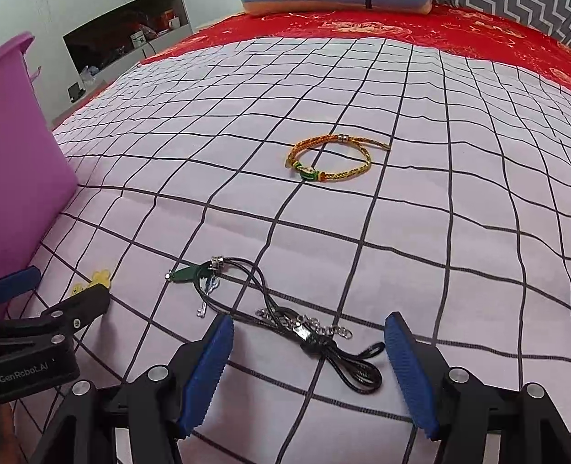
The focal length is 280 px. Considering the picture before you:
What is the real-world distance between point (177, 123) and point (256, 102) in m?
0.09

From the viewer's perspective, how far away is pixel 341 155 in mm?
191

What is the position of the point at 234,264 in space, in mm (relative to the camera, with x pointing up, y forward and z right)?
(-17, 146, -27)

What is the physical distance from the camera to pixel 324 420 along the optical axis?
9.2 cm

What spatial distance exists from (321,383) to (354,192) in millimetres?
110

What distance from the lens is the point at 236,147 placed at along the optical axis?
0.21m

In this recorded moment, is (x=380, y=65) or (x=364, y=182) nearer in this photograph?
(x=364, y=182)

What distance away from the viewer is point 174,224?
0.17 m

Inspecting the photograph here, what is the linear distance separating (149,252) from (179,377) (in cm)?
10.9

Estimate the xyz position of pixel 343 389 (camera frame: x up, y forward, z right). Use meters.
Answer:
(-0.064, 0.099, 0.023)

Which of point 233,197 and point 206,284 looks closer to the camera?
point 206,284

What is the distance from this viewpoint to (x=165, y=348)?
12.5cm

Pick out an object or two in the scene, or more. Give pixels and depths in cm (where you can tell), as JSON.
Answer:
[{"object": "braided orange-yellow bracelet", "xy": [330, 160]}, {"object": "green pendant", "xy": [187, 274], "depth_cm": 14.7}]

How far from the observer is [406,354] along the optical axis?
84mm

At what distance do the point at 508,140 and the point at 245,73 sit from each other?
325 millimetres

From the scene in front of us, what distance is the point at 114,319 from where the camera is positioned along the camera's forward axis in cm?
14.1

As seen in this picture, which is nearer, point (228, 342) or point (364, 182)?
point (228, 342)

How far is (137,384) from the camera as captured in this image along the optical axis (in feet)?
0.22
